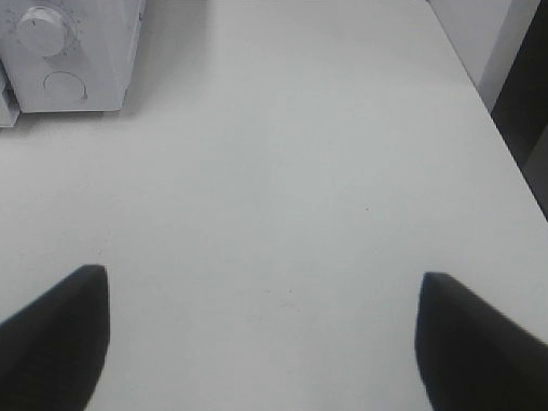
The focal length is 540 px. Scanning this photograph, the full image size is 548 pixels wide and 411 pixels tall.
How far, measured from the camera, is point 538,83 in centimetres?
146.9

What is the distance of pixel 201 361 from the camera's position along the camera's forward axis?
36.3 cm

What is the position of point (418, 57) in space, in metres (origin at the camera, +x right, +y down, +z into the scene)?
(0.159, -0.164, 0.591)

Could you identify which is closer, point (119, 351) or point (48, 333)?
point (48, 333)

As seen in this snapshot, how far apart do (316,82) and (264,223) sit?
0.637 ft

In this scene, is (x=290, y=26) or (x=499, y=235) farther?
(x=290, y=26)

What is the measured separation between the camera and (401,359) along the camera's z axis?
36.8 cm

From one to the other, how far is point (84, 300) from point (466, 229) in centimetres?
38.8

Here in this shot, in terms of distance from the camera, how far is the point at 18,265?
40.5cm

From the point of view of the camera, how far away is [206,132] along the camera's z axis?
1.651 feet

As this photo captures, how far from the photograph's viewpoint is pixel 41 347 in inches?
3.34

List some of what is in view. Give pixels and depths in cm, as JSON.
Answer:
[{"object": "microwave", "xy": [63, 23], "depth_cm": 41.8}]

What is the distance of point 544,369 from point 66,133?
483 millimetres

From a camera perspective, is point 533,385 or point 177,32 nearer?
point 533,385

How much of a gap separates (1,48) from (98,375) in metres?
0.41

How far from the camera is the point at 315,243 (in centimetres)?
42.6

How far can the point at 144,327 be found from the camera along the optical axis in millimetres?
377

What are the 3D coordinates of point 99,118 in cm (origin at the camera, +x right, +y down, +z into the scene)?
(-16.7, -8.4, 51.1)
